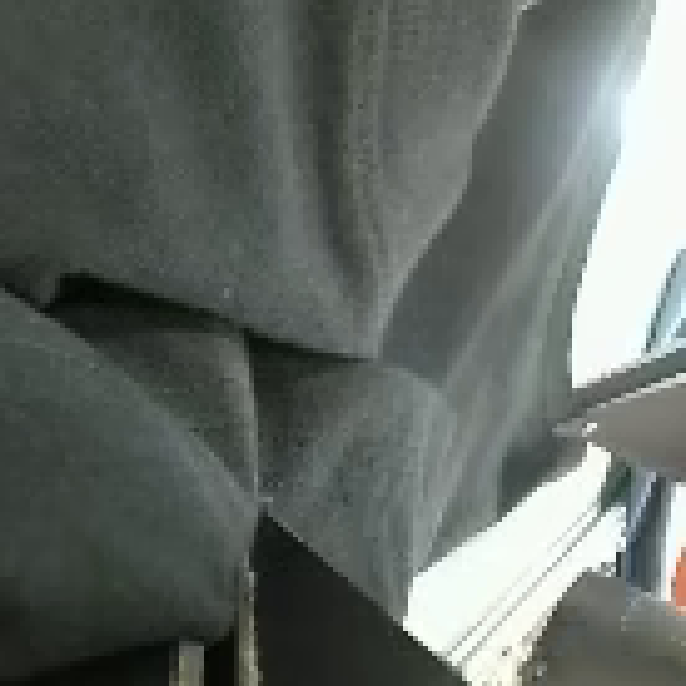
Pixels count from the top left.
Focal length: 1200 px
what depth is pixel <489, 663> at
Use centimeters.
55.2 cm.
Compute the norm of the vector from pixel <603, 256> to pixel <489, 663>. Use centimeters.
19.2 cm.
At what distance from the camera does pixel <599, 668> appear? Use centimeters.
58.5 cm.
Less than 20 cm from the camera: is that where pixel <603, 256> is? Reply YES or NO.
NO.
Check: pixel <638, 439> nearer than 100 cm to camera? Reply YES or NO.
YES.
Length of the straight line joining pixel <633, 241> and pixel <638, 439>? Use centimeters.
11.2 cm.
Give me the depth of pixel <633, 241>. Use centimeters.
54.3 cm.
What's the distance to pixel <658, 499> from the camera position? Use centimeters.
68.2 cm.
